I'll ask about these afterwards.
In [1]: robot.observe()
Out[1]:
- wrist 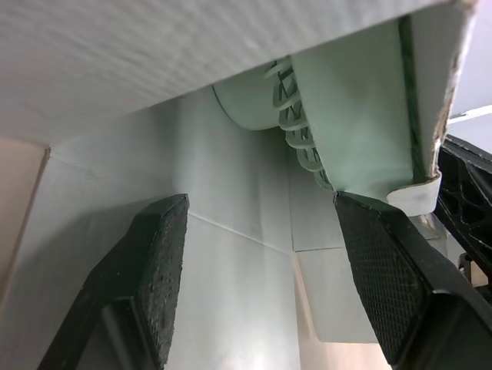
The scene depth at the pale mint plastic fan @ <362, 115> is 7.2 cm.
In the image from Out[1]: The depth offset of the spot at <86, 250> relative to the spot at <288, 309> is -12.3 cm.
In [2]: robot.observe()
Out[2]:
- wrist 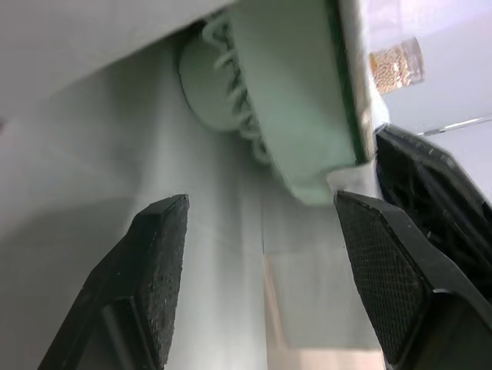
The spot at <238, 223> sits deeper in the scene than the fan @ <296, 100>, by 11.8 cm.
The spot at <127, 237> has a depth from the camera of 7.0 cm.
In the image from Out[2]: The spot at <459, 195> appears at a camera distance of 12.1 cm.
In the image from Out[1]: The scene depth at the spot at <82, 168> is 8.2 cm.
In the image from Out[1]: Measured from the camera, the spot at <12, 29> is 4.1 cm away.
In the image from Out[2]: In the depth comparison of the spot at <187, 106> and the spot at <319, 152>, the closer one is the spot at <319, 152>.
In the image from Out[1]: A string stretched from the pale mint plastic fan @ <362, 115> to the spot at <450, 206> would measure 8.4 cm.
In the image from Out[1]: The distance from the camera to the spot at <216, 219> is 13.4 cm.
